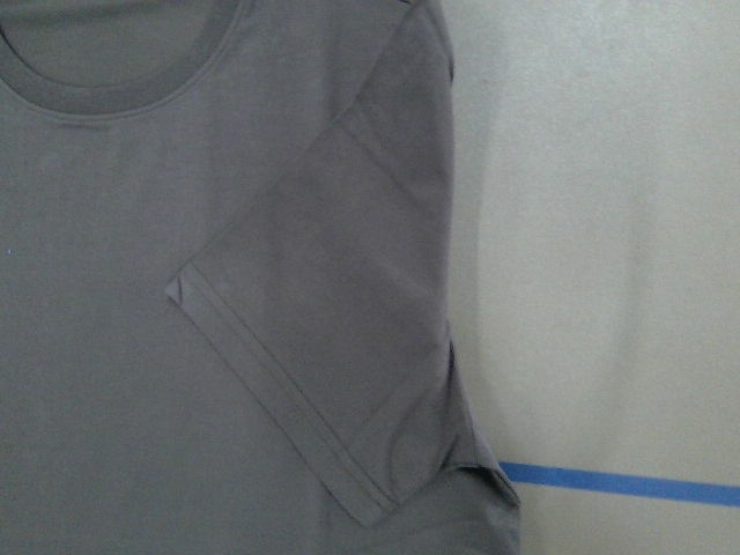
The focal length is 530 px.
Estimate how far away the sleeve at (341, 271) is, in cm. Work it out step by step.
True size ≈ 15.9 cm
Edge pixels: (170, 297), (447, 255)
Apparent size = √((447 - 170)² + (297 - 255)²) = 280 px
Depth = focal length × true size / apparent size = 530 × 15.9 / 280 = 30.1 cm
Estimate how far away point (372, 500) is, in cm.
28.3
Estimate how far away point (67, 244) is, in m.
0.32
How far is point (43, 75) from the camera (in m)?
0.33
